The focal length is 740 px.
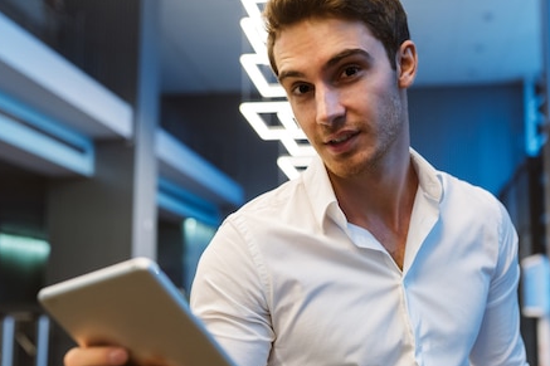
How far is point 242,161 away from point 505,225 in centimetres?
110

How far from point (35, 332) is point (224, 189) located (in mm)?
6661

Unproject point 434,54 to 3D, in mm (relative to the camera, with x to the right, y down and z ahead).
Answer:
(469, -376, 2161)

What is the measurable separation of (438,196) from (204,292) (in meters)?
0.43

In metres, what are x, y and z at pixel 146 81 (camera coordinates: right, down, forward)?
(-1.59, -1.26, 9.23)

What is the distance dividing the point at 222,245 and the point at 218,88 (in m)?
1.70

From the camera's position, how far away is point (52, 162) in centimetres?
881

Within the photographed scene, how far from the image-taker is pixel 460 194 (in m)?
1.21

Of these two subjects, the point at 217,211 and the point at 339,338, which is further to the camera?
the point at 217,211

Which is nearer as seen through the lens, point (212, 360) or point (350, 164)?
point (212, 360)

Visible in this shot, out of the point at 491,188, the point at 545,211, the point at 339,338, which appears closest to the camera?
the point at 339,338

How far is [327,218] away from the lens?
42.7 inches

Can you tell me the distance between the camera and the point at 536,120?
417cm

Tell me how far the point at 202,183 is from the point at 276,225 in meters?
3.22

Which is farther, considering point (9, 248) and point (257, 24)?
point (9, 248)

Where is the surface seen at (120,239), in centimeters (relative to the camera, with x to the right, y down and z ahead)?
(-196, 72, 935)

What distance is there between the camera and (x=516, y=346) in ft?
3.97

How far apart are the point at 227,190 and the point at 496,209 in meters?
1.35

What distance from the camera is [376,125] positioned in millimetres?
1052

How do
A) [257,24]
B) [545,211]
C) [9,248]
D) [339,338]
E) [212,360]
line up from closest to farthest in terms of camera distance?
[212,360] < [339,338] < [257,24] < [545,211] < [9,248]

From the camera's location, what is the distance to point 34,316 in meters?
8.54

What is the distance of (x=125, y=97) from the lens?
30.0 ft

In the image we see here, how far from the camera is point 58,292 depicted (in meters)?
0.60
